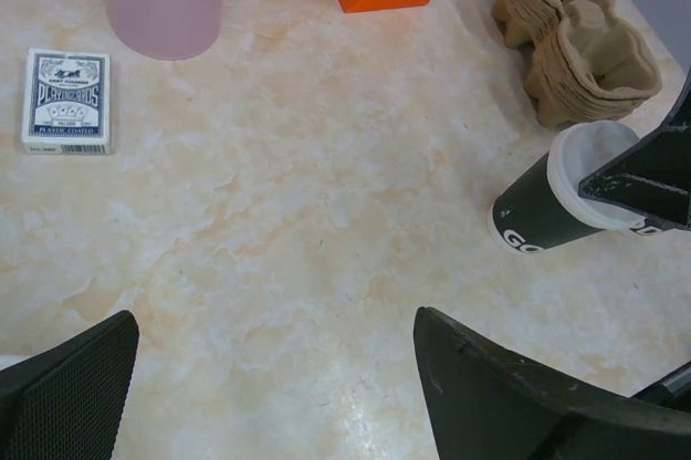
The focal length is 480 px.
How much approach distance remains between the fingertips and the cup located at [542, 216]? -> 204 mm.
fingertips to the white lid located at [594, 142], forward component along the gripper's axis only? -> 222 mm.
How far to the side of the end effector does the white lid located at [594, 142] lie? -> 245 mm to the right.
